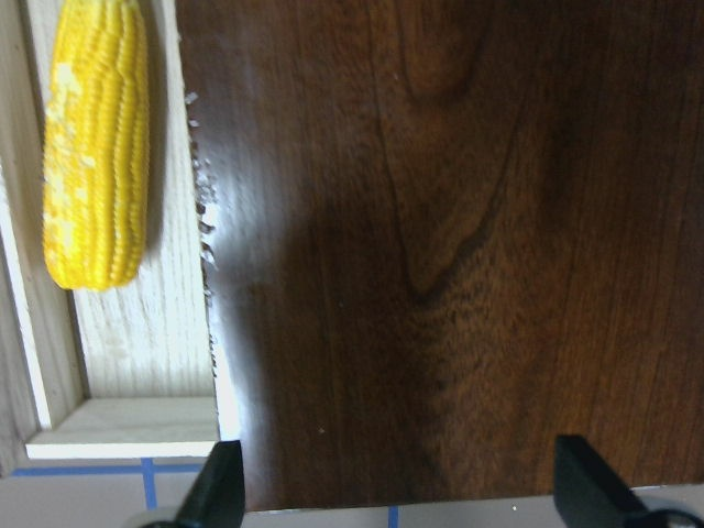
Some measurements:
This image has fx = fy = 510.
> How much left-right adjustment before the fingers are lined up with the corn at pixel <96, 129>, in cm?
Left by 14.2 cm.
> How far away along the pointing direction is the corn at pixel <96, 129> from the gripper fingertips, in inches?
4.2 in.
